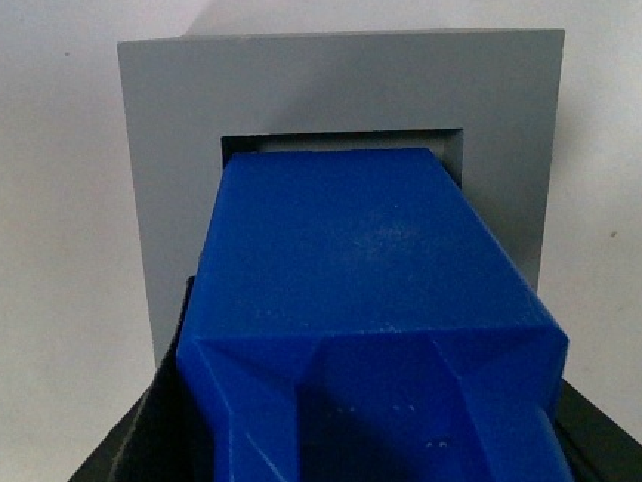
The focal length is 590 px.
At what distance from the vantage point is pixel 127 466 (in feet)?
0.213

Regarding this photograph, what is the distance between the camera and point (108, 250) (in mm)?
209

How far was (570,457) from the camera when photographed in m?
0.071

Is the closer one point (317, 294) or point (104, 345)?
point (317, 294)

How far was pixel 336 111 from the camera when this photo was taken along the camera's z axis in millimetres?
123

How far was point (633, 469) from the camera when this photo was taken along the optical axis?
0.230ft

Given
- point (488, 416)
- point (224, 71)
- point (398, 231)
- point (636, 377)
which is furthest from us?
point (636, 377)

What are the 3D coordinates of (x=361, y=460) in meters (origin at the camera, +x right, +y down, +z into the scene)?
(0.005, 0.026, 0.071)

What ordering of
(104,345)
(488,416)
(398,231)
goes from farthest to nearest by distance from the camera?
(104,345) > (398,231) > (488,416)

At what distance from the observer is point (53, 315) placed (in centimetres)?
21.5

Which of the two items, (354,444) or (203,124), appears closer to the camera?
(354,444)

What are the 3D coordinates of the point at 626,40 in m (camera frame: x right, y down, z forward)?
(0.103, -0.068, 0.201)

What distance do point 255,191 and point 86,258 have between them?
0.128 m

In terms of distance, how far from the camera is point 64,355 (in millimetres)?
220

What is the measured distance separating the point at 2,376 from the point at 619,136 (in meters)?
0.244

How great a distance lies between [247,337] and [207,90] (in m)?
0.070

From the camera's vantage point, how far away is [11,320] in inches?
8.40

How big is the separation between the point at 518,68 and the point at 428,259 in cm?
6.3

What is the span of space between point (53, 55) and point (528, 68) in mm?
148

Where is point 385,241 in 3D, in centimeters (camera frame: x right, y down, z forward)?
(0.9, 0.0, 8.6)

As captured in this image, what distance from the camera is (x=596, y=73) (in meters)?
0.204

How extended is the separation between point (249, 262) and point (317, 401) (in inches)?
0.86

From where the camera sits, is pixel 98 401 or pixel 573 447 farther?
pixel 98 401
